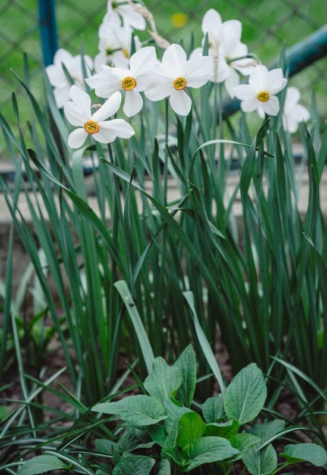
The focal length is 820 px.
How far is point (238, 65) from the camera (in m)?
0.806
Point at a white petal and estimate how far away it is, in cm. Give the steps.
Location: (105, 82)
Opposite edges: (90, 86), (120, 79)
Apparent size = √((120 - 90)² + (86 - 79)²) = 31 px
Actual size ≈ 2.6 cm
Depth = focal length × actual size / apparent size = 820 × 2.6 / 31 = 68.8 cm
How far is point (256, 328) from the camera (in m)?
0.788
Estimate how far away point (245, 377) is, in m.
0.702
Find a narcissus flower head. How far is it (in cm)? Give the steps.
Location: (178, 78)
Opposite edges: (156, 100), (200, 56)
Apparent size = √((200 - 156)² + (100 - 56)²) = 62 px
Actual size ≈ 5.1 cm
Depth = focal length × actual size / apparent size = 820 × 5.1 / 62 = 67.5 cm
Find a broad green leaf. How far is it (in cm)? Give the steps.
Location: (135, 409)
Opposite edges: (92, 407), (164, 412)
Apparent size = √((164 - 92)² + (412 - 407)²) = 72 px
Actual size ≈ 5.8 cm
Depth = focal length × actual size / apparent size = 820 × 5.8 / 72 = 66.1 cm
